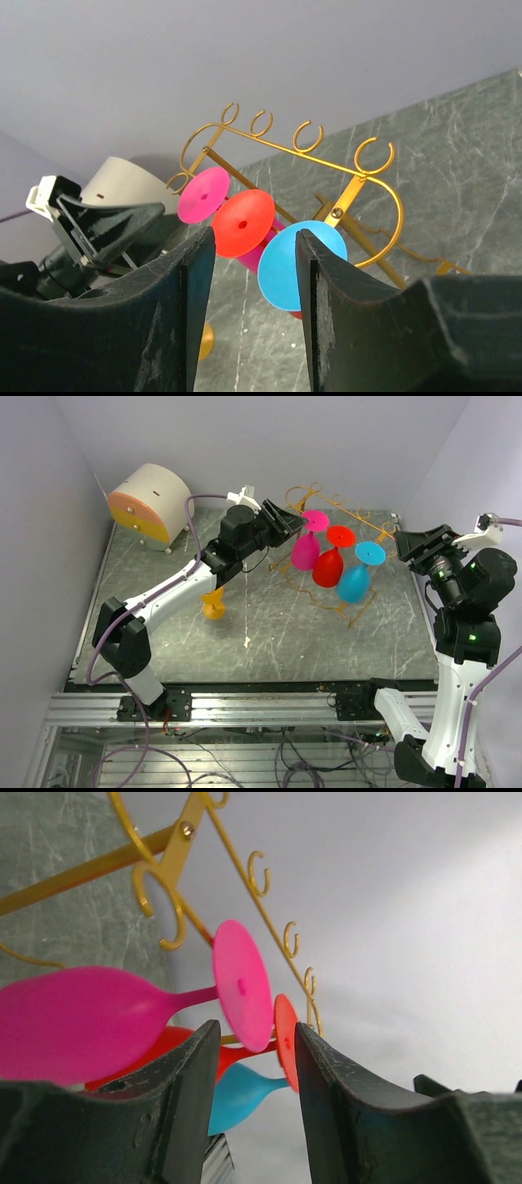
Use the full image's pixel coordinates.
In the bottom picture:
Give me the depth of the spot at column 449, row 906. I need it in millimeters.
The depth is 556 mm.

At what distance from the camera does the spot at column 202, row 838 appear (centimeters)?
About 67.0 cm.

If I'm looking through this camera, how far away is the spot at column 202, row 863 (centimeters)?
I'd say 67.7 cm.

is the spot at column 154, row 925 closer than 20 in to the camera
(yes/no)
No

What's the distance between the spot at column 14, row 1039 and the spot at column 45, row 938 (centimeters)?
Roughly 30.6 cm in a straight line.

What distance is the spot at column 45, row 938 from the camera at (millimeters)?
Depth: 432 mm.

